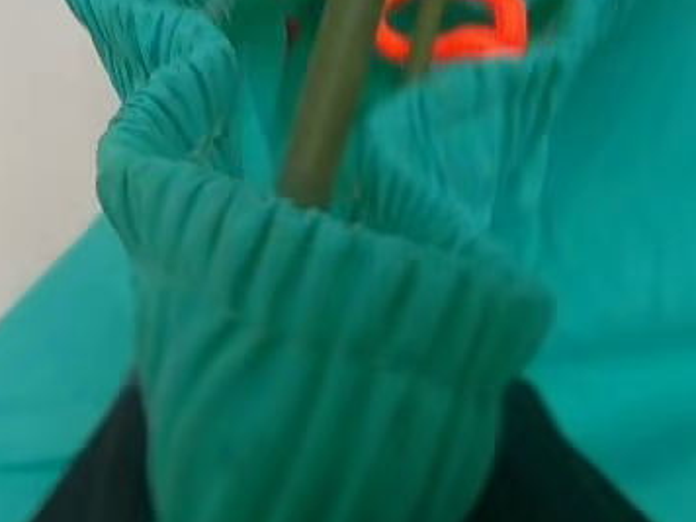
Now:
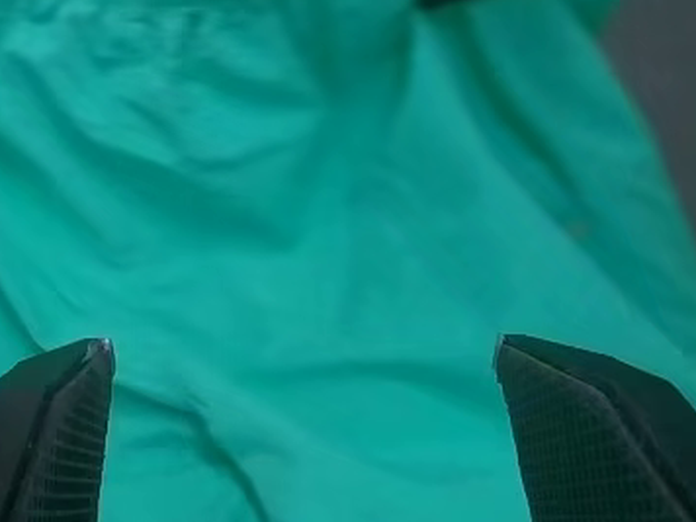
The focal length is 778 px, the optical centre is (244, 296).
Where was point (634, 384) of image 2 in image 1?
on the gripper
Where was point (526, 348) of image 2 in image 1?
on the gripper
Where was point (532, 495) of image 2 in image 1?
on the gripper
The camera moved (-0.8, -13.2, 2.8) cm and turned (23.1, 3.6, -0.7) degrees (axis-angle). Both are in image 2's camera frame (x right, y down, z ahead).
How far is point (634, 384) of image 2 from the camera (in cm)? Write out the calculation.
Match in image 1: it moves with the camera, so can't triangulate
Depth by eye ≈ 8.0 cm
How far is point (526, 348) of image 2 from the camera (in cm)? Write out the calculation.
Match in image 1: it moves with the camera, so can't triangulate
Depth by eye ≈ 9.8 cm
